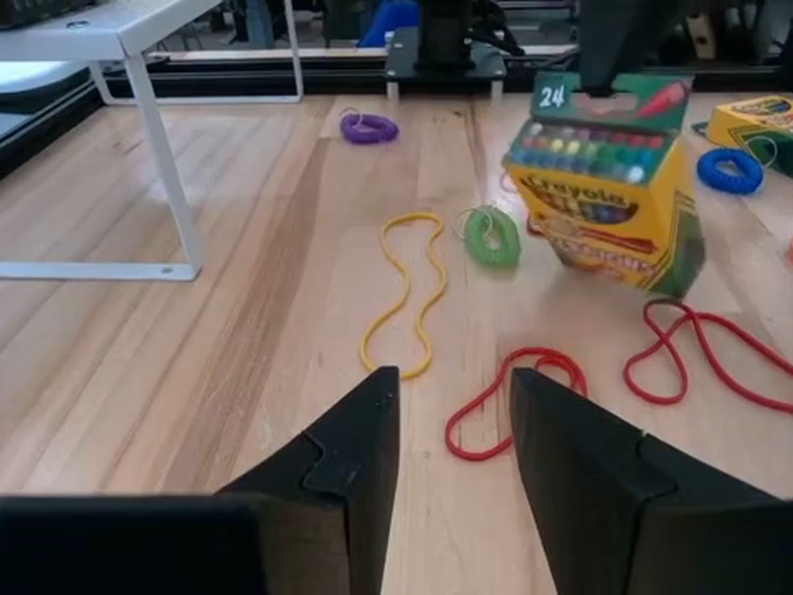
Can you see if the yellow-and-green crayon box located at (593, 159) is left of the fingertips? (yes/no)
no
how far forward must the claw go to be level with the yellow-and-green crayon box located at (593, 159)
Approx. 13.2 cm.
